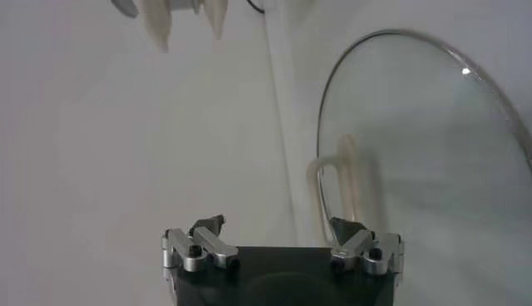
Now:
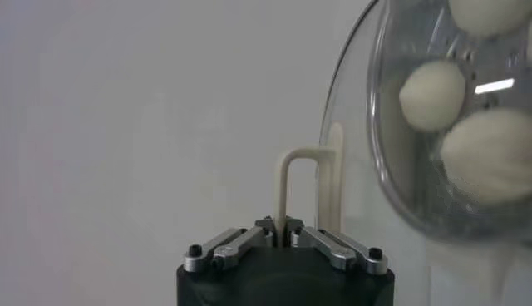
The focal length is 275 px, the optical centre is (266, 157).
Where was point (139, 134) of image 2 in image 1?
out of view
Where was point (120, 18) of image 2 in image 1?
out of view
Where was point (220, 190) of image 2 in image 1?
[60, 102]
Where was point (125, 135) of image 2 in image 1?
out of view
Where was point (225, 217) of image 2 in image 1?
[72, 128]
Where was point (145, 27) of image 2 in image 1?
out of view
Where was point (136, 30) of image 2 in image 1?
out of view
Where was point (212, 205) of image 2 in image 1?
[55, 119]
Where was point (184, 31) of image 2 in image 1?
out of view
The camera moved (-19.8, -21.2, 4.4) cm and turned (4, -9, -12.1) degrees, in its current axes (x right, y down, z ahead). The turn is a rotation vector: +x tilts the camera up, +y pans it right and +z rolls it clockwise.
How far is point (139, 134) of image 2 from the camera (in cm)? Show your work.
Match in image 1: out of view, so can't triangulate
Depth by eye ≈ 55.8 cm
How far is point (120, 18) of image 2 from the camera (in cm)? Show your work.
Match in image 1: out of view, so can't triangulate
Depth by eye ≈ 54.8 cm
